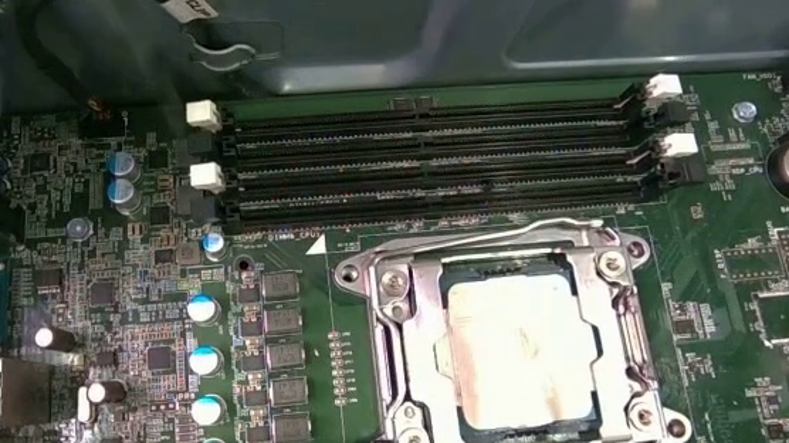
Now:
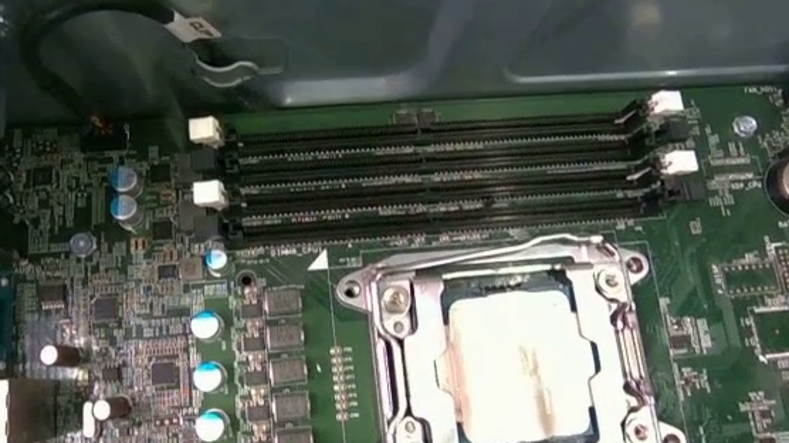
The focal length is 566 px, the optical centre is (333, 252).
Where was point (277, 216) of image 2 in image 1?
[274, 201]
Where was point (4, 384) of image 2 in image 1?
out of view
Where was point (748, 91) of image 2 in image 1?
[747, 78]
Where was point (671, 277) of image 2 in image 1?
[673, 262]
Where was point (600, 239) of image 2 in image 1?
[601, 223]
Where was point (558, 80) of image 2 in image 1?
[555, 66]
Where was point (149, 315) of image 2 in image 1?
[146, 300]
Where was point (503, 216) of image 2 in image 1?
[501, 201]
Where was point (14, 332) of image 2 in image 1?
[10, 317]
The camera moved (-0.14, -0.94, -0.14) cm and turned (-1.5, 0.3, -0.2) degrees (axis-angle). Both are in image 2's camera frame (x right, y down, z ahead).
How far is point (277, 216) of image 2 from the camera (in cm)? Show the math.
Same point in image 1: (274, 201)
Lens distortion: small
Corrected for the turn = (274, 201) rotated by (1.5, -0.3, 0.2) degrees = (271, 186)
Shift in y = 186 − 216 = -30 px
Pixels from centre = 186 − 252 = -66 px
Depth = (focal length × move down − pixels from centre × move ahead) / shift = (566 × (-0.94) − (-66) × (-0.14)) / (-30) = (-532.04 − 9.24) / (-30) = -541.28 / (-30) = 18.0 cm
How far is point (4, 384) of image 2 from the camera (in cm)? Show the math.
Same point in image 1: out of view, so can't triangulate
Depth by eye ≈ 13.7 cm
